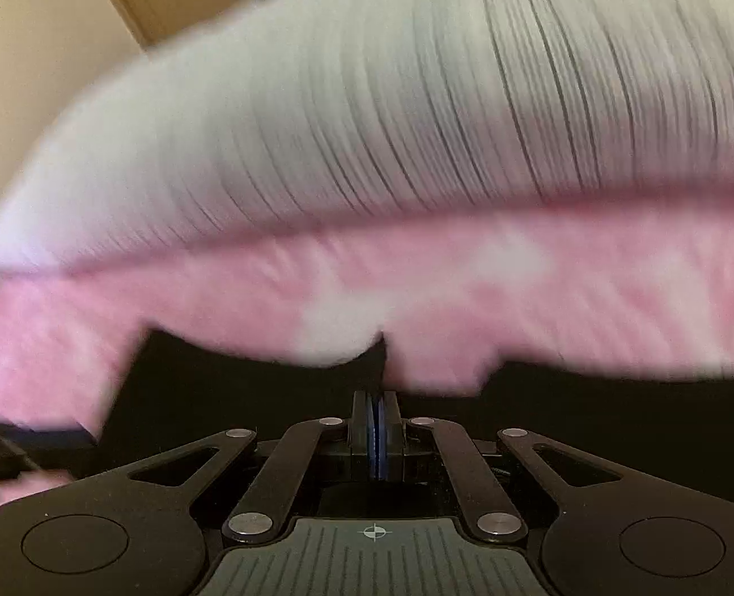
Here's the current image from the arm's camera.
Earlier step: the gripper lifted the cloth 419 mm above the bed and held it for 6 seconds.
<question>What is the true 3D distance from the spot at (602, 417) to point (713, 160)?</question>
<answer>5.8 inches</answer>
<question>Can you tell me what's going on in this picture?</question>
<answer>A black gripper with its jaws closed is at a piece of black material on pink and white bedding, with a white striped pillow-like object behind it.</answer>
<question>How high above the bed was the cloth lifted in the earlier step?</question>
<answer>419 mm</answer>
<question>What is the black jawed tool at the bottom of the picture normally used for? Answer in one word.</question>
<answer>Gripping</answer>
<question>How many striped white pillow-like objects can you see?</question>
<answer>One</answer>
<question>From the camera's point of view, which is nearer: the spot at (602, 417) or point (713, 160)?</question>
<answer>the spot at (602, 417)</answer>
